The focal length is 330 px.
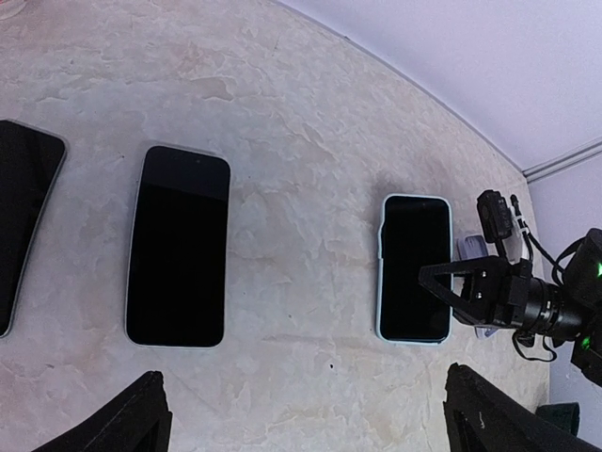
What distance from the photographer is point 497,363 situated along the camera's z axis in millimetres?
421

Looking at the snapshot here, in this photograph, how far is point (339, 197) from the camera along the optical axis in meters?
0.331

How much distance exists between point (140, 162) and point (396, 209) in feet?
0.800

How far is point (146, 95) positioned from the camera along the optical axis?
0.812 feet

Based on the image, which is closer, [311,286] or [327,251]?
[311,286]

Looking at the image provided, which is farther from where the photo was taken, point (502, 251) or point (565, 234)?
point (565, 234)

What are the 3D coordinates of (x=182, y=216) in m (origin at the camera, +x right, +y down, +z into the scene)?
(-0.087, -0.008, 0.230)

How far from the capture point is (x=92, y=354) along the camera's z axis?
0.177 metres

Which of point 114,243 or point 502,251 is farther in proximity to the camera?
point 502,251

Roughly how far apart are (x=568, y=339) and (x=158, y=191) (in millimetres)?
423

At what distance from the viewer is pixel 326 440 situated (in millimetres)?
246

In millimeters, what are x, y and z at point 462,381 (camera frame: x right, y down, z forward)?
(47, 46, 83)

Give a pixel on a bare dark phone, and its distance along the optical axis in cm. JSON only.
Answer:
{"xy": [179, 247], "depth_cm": 22.3}

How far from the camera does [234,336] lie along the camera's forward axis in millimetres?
235

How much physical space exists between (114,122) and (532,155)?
2.892 feet

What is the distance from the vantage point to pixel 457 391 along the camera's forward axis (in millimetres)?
85

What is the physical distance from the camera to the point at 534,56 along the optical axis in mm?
429

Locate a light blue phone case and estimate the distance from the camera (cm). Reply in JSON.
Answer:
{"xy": [380, 289], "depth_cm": 31.4}

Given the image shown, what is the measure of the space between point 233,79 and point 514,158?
74.9 cm
